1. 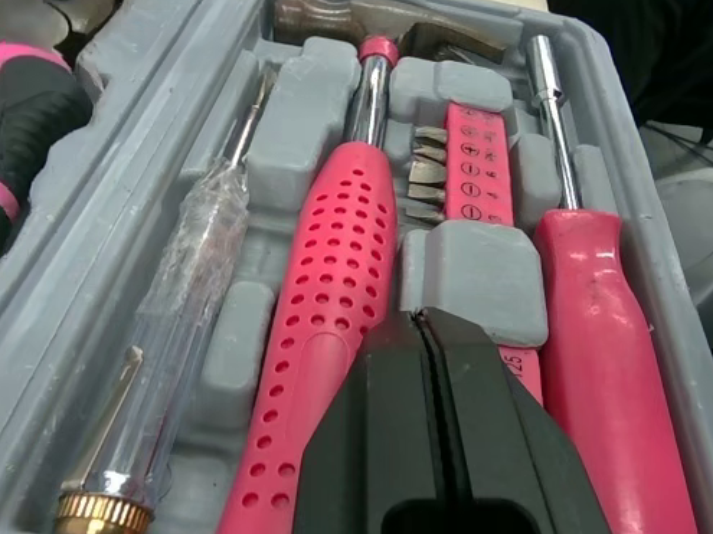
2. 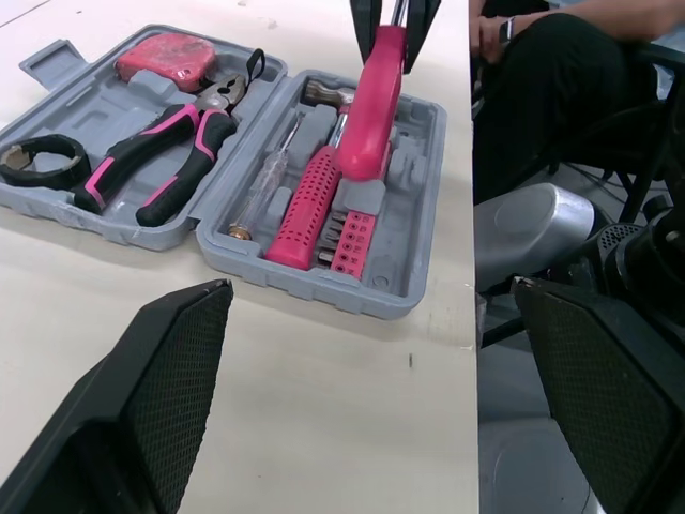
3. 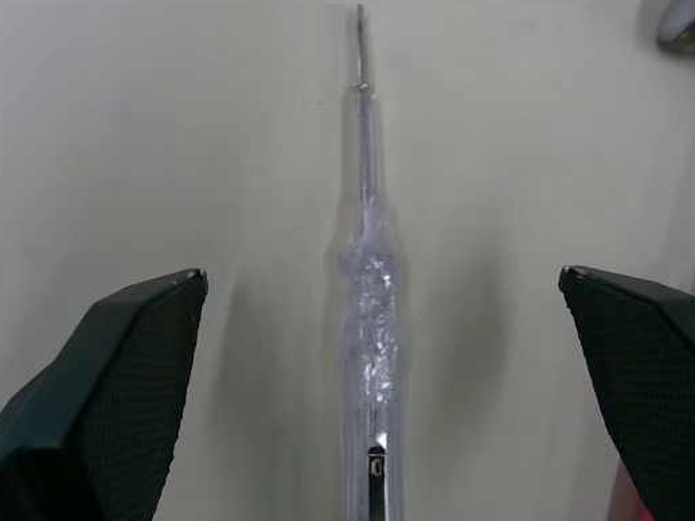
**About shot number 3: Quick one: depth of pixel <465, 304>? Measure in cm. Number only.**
12.2

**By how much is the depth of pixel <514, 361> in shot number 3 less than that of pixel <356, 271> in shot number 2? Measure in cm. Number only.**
9.3

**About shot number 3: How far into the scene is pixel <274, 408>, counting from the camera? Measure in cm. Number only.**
11.9

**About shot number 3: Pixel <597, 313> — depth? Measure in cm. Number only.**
8.9

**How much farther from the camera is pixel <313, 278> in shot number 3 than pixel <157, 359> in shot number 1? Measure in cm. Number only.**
2.5

